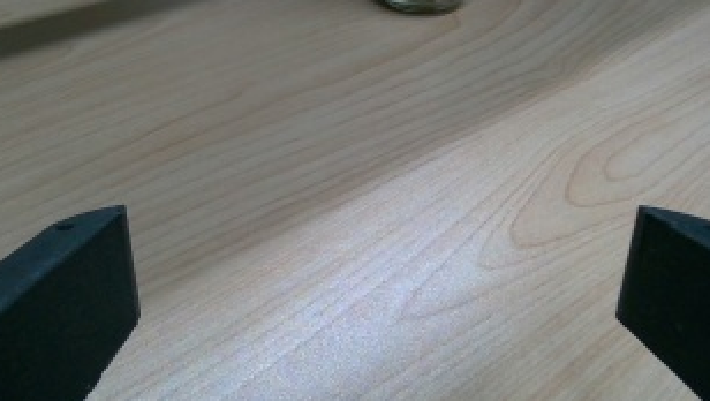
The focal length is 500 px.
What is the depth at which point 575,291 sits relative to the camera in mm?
151

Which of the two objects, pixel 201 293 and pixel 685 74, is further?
pixel 685 74

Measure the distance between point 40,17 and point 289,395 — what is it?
0.836ft

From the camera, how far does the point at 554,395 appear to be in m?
0.128

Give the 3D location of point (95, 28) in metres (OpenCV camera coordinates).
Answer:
(-0.136, -0.090, 0.253)

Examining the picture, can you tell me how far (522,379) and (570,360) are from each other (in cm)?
1.5

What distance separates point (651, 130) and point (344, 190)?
0.128 metres

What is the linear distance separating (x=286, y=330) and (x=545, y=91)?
0.518 ft

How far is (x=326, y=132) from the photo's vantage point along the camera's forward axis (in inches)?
7.84

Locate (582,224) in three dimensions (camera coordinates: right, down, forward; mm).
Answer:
(74, 8, 169)

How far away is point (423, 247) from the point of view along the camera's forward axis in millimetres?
160

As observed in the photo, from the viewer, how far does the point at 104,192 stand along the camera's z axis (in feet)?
0.566

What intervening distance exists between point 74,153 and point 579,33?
245 millimetres

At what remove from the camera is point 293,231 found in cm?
16.2

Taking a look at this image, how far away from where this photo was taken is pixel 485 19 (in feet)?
0.886

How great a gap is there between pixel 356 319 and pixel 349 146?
76 millimetres

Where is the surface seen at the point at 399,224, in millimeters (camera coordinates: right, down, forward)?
(14, 8, 166)

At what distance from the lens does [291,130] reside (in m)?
0.199

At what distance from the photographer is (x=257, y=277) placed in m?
0.149

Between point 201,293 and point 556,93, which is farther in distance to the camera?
point 556,93
